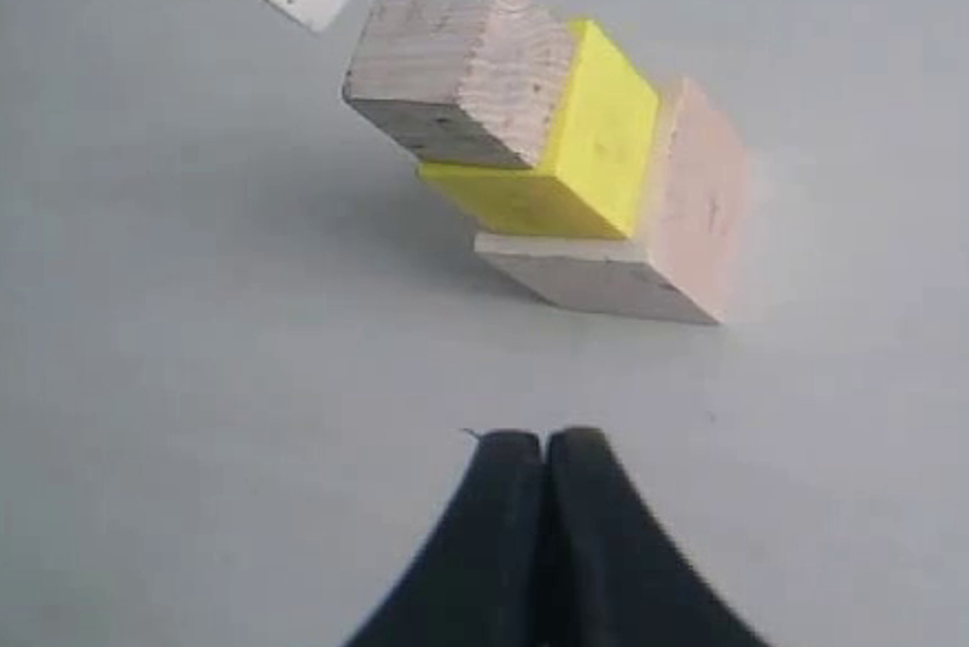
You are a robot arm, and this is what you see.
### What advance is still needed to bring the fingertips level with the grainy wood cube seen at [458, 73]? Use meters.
0.218 m in the pointing direction.

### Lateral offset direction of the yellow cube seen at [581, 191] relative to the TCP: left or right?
It's right for the yellow cube seen at [581, 191].

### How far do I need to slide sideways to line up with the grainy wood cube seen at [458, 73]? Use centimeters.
It's 2.1 cm left.

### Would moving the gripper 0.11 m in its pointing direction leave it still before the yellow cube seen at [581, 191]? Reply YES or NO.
YES

